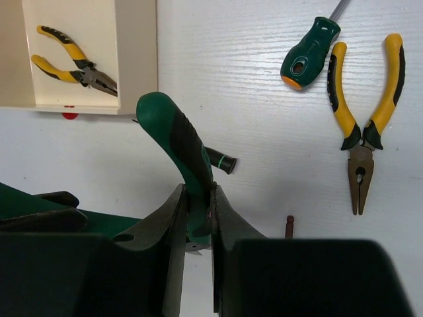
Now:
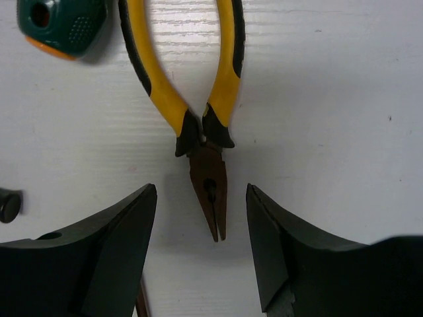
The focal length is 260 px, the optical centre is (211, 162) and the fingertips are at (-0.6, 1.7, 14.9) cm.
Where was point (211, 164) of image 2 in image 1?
[365, 158]
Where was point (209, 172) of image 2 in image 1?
[362, 162]
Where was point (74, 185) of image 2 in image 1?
[268, 160]
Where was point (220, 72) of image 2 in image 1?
[382, 102]
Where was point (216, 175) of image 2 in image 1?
[366, 165]
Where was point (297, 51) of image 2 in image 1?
out of view
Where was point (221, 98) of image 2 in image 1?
[382, 117]
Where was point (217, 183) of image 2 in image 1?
[366, 171]
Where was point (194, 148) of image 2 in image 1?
[355, 146]
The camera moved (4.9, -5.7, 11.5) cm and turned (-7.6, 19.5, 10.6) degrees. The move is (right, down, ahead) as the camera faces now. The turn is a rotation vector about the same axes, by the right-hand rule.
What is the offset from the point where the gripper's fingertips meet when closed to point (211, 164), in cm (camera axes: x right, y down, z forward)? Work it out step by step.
Same point in image 1: (365, 158)
Lens distortion: small
Without the rotation = (365, 158) rotated by (7.6, -19.5, -10.6) degrees = (258, 108)
Disparity in y = 108 - 164 = -56 px
Pixels from centre = 108 - 162 = -54 px
Depth = (focal length × move down - pixels from centre × move ahead) / disparity = (260 × (-5.7) - (-54) × 11.5) / (-56) = (-1482 - (-621)) / (-56) = -861 / (-56) = 15.4 cm
Right of the camera = (x - centre x) × depth / focal length = (211 - 211) × 15.4 / 260 = 0.0 cm
Down from the camera = (y - centre y) × depth / focal length = (164 - 162) × 15.4 / 260 = 0.1 cm
From the fingertips = (right, down, depth) - fingertips = (0.0, 0.1, 15.4) - (-0.6, 1.7, 14.9) = (0.6, -1.6, 0.5) cm
Between the fingers? maybe
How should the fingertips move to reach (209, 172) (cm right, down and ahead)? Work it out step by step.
Same point in image 1: (362, 162)
Lens distortion: small
Without the rotation = (362, 162) rotated by (7.6, -19.5, -10.6) degrees = (256, 112)
Disparity in y = 112 - 172 = -60 px
Pixels from centre = 112 - 162 = -50 px
Depth = (focal length × move down - pixels from centre × move ahead) / disparity = (260 × (-5.7) - (-50) × 11.5) / (-60) = (-1482 - (-575)) / (-60) = -907 / (-60) = 15.1 cm
Right of the camera = (x - centre x) × depth / focal length = (209 - 211) × 15.1 / 260 = -0.1 cm
Down from the camera = (y - centre y) × depth / focal length = (172 - 162) × 15.1 / 260 = 0.6 cm
From the fingertips = (right, down, depth) - fingertips = (-0.1, 0.6, 15.1) - (-0.6, 1.7, 14.9) = (0.5, -1.1, 0.2) cm
Between the fingers? maybe
